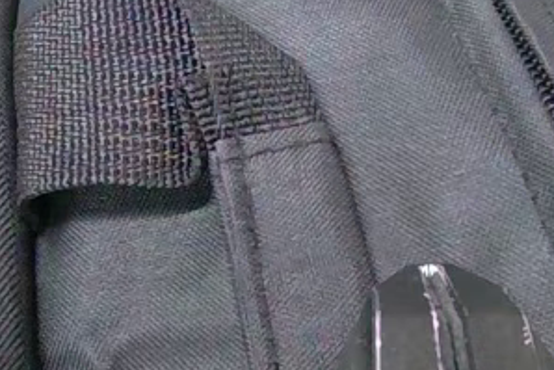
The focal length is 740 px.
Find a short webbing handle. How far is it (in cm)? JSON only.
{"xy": [114, 92], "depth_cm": 11.7}
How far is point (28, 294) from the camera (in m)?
0.110
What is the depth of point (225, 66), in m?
0.120
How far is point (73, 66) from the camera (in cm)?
12.1
